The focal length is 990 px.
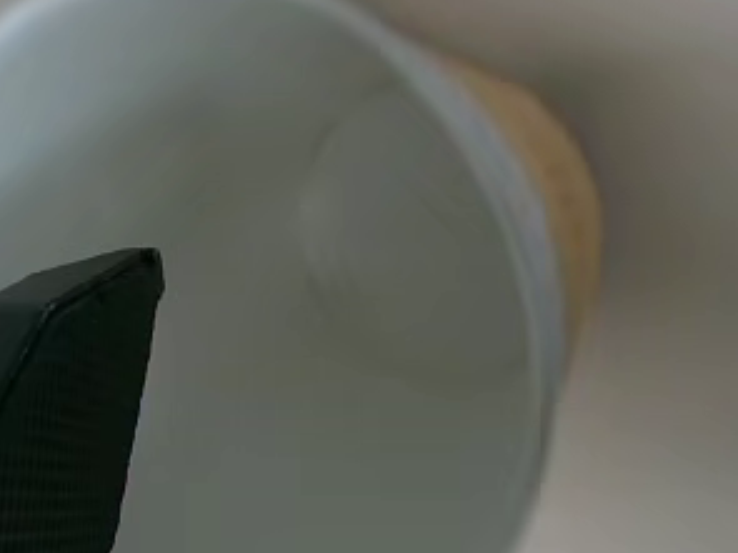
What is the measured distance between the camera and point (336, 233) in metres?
0.18

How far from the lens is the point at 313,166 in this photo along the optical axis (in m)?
0.17

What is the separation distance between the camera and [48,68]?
0.365 ft

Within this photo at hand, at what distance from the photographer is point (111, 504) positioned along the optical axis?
8.6 centimetres

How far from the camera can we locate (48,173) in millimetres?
120

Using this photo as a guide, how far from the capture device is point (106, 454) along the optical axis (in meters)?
0.09
